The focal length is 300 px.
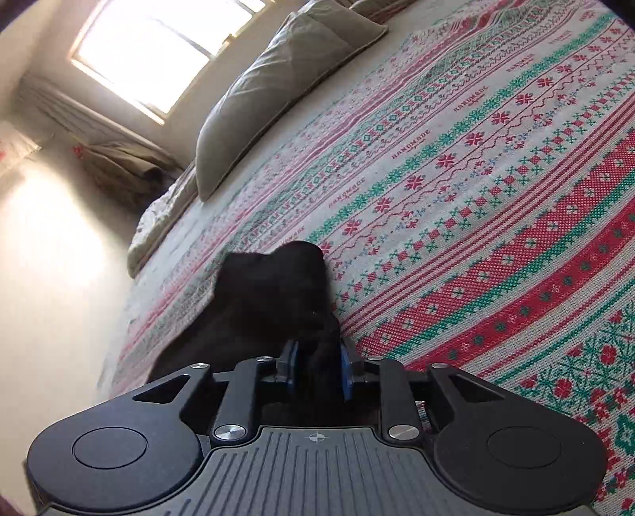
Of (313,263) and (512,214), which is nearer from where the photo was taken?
(512,214)

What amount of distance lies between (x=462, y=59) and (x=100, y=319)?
2015 millimetres

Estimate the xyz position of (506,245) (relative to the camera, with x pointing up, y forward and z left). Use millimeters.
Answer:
(14, 117, -86)

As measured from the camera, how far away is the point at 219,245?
16.51 inches

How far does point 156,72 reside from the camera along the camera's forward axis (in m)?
1.70

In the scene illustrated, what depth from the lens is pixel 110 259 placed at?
172.8 centimetres

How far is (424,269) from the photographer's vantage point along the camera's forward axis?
14.5 centimetres

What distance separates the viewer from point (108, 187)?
1816 millimetres

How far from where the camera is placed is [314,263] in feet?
0.58

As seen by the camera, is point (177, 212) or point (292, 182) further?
point (177, 212)

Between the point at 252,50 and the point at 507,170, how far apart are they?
2.32 meters

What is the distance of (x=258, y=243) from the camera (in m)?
0.32

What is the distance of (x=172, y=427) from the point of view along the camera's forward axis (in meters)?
0.05

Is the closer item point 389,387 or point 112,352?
point 389,387

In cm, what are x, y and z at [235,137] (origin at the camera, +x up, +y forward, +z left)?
(34.1, 65.6, 21.0)

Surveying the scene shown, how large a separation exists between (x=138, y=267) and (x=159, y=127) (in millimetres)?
1510

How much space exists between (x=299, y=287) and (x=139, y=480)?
0.427ft

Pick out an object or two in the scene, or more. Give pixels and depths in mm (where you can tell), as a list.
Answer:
- bright window (159,52)
- bedspread (476,199): 141 mm
- pillow (278,79): 569 mm
- pale wall (48,258)
